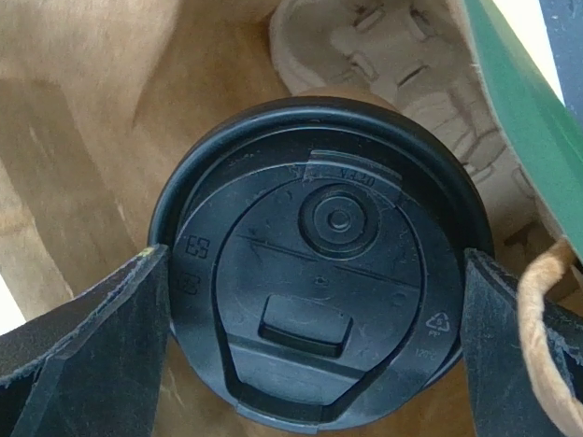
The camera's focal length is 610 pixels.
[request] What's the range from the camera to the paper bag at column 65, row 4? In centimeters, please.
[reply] 17.5 centimeters
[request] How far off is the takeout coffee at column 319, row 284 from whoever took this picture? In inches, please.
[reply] 5.6 inches
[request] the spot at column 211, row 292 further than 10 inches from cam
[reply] no
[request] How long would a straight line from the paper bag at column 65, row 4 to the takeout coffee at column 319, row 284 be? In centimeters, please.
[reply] 11.0 centimeters
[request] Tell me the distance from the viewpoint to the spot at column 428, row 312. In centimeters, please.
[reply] 14.0 centimeters
